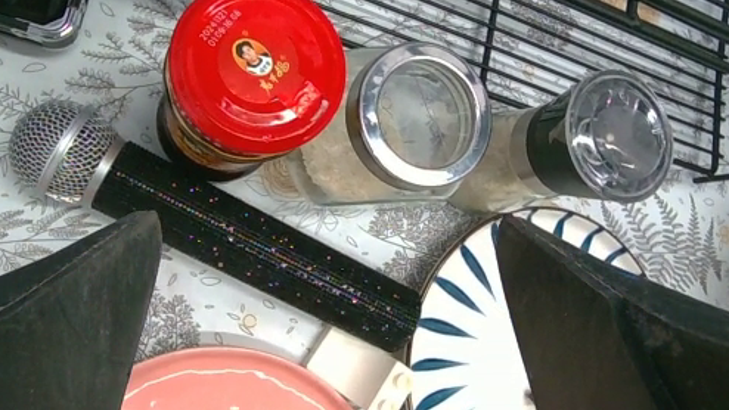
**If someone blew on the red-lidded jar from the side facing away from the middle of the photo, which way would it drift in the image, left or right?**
Right.

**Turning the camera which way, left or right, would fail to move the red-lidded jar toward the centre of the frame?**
Right.

